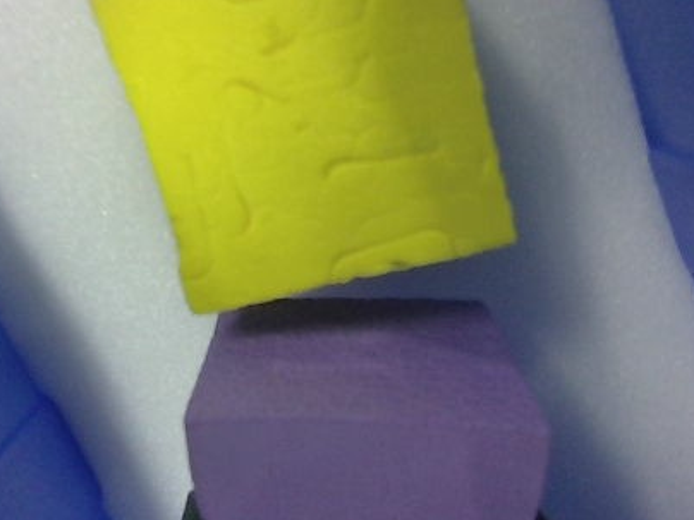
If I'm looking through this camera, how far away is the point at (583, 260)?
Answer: Approximately 8.3 inches.
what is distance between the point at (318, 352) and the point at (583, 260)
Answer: Approximately 3.8 inches.
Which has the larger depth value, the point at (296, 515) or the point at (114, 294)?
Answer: The point at (114, 294).
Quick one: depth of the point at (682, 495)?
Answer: Approximately 8.9 inches.
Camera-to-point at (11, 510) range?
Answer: Approximately 7.3 inches.
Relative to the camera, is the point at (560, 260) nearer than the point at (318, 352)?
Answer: Nope.
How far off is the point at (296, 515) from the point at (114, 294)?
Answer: Approximately 3.9 inches.
